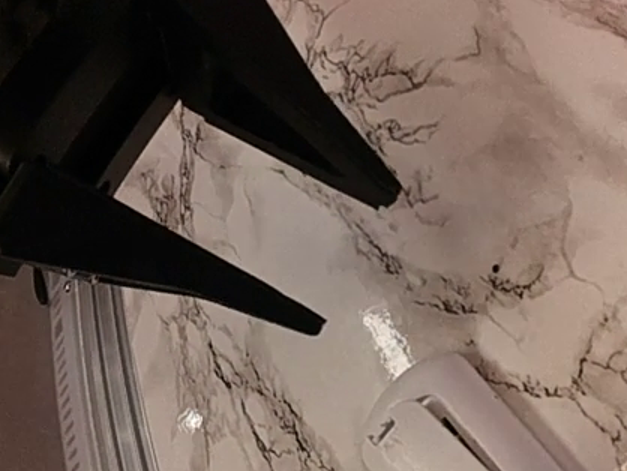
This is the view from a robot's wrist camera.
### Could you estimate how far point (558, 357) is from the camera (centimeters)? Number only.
14.0

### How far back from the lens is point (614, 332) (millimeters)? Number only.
130

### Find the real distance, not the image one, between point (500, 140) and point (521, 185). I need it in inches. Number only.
0.8

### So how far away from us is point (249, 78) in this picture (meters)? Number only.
0.114

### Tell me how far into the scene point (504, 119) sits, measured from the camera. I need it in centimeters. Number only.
17.9

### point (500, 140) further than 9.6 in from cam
Nope

